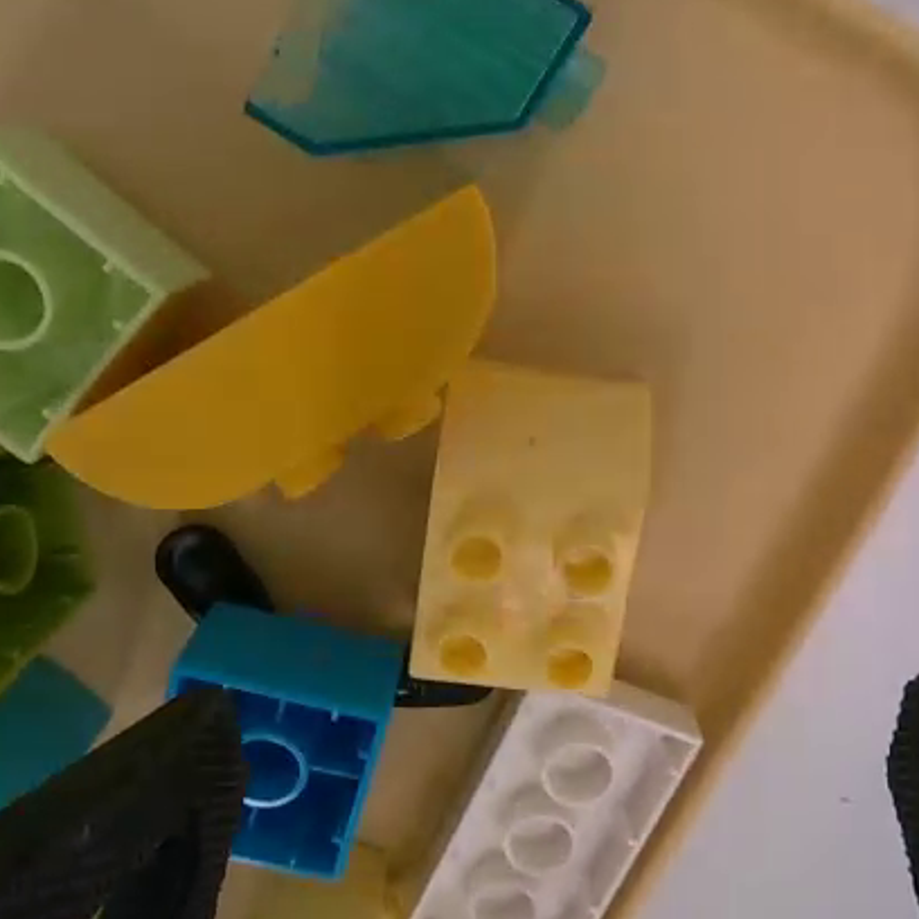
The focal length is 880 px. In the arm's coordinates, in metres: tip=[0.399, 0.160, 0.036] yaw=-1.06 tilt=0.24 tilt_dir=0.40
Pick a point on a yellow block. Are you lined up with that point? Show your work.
Yellow block: pixel (537, 523)
Where the gripper would land: (562, 576)
Error right in the image: about -0.005 m
Error up in the image: about 0.008 m
Image right, in the arm's axes = (cos(yaw), sin(yaw)) = (cos(-1.06), sin(-1.06)) = (0.489, -0.872)
Image up, in the arm's axes = (-sin(yaw), cos(yaw)) = (0.872, 0.489)
Move = error right * image right + error up * image up = -0.005 * (0.489, -0.872) + 0.008 * (0.872, 0.489) = (0.005, 0.008) m
Target = tip + move = (0.399, 0.160) + (0.005, 0.008) = (0.404, 0.168) m
Distance to move = sqrt(0.005^2 + 0.008^2) = 0.009 m
Lined up (within 0.02 m)? 0.009 < 0.02, so yes
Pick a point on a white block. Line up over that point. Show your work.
White block: pixel (552, 818)
Where the gripper would land: (562, 576)
Error right in the image: about -0.002 m
Error up in the image: about -0.051 m
Image right, in the arm's axes = (cos(yaw), sin(yaw)) = (cos(-1.06), sin(-1.06)) = (0.489, -0.872)
Image up, in the arm's axes = (-sin(yaw), cos(yaw)) = (0.872, 0.489)
Move = error right * image right + error up * image up = -0.002 * (0.489, -0.872) + (-0.051) * (0.872, 0.489) = (-0.045, -0.023) m
Target = tip + move = (0.399, 0.160) + (-0.045, -0.023) = (0.354, 0.137) m
Distance to move = sqrt((-0.045)^2 + (-0.023)^2) = 0.051 m
Lined up before the move (within 0.02 m)? 0.051 >= 0.02, so no
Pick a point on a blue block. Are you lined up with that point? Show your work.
Blue block: pixel (289, 735)
Where the gripper would land: (562, 576)
Error right in the image: about -0.042 m
Error up in the image: about -0.021 m
Image right, in the arm's axes = (cos(yaw), sin(yaw)) = (cos(-1.06), sin(-1.06)) = (0.489, -0.872)
Image up, in the arm's axes = (-sin(yaw), cos(yaw)) = (0.872, 0.489)
Move = error right * image right + error up * image up = -0.042 * (0.489, -0.872) + (-0.021) * (0.872, 0.489) = (-0.039, 0.026) m
Target = tip + move = (0.399, 0.160) + (-0.039, 0.026) = (0.360, 0.186) m
Distance to move = sqrt((-0.039)^2 + 0.026^2) = 0.047 m
Lined up (within 0.02 m)? 0.047 >= 0.02, so no
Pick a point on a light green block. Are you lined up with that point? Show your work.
Light green block: pixel (10, 291)
Where the gripper would land: (562, 576)
Error right in the image: about -0.075 m
Error up in the image: about 0.044 m
Image right, in the arm's axes = (cos(yaw), sin(yaw)) = (cos(-1.06), sin(-1.06)) = (0.489, -0.872)
Image up, in the arm's axes = (-sin(yaw), cos(yaw)) = (0.872, 0.489)
Move = error right * image right + error up * image up = -0.075 * (0.489, -0.872) + 0.044 * (0.872, 0.489) = (0.002, 0.087) m
Target = tip + move = (0.399, 0.160) + (0.002, 0.087) = (0.401, 0.247) m
Distance to move = sqrt(0.002^2 + 0.087^2) = 0.087 m
Lined up (within 0.02 m)? 0.087 >= 0.02, so no
